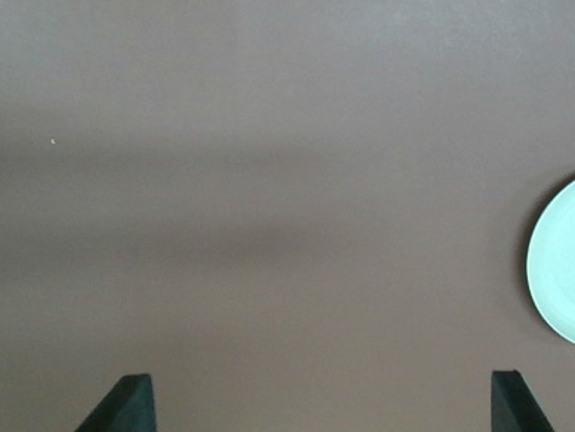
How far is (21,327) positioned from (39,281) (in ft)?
0.208

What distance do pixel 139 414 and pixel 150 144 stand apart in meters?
0.525

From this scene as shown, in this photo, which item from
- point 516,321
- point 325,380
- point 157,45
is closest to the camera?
point 157,45

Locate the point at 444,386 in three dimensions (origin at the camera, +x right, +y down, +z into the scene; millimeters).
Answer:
(190, 206, 688)

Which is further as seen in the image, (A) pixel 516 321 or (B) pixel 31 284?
(B) pixel 31 284

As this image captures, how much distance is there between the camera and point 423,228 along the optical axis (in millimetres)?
637

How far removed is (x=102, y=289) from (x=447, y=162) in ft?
1.379

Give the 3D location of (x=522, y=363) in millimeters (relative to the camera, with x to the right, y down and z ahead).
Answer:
(282, 177, 668)

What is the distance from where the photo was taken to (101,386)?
73.4cm

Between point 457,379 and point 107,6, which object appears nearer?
point 107,6

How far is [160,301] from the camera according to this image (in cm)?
69.5

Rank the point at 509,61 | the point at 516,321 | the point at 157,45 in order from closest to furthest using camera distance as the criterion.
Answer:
the point at 509,61, the point at 157,45, the point at 516,321

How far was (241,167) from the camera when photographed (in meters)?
0.641

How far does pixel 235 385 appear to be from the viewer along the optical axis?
0.715 metres

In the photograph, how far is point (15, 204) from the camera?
681 millimetres

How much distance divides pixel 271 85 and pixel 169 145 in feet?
0.430

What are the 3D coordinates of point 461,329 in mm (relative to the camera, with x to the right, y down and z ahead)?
(206, 134, 665)

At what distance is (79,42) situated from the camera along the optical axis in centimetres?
62.3

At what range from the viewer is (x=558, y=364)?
2.179 ft

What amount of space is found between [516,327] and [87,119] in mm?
540

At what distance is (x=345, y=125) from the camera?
615 millimetres

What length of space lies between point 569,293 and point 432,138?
0.244m
